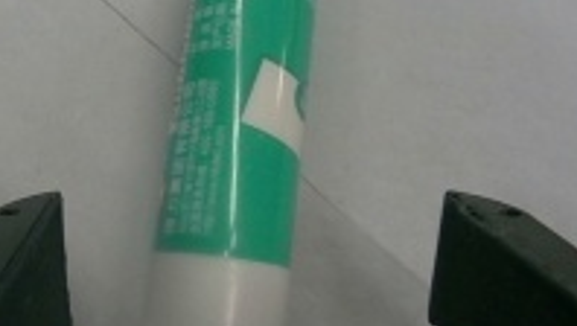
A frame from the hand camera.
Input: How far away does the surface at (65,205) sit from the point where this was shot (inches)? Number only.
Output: 5.1
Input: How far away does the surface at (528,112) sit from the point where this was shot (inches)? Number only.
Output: 5.5
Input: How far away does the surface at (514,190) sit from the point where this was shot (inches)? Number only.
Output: 5.4
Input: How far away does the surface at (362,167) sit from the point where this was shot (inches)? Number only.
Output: 5.3
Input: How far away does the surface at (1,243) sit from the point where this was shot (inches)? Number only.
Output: 3.0
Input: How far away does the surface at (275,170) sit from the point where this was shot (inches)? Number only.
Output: 4.3
